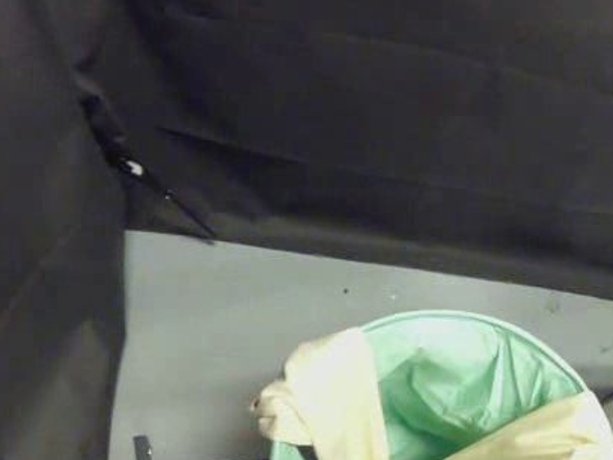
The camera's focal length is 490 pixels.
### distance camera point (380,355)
56.5 cm

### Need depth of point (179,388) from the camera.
86.8 cm

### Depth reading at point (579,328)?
101.0 cm

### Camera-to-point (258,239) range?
109.1 cm

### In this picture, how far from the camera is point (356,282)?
106.3 cm

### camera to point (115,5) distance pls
66.9 cm

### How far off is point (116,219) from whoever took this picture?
98.3 cm

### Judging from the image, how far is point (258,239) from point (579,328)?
80.5 cm

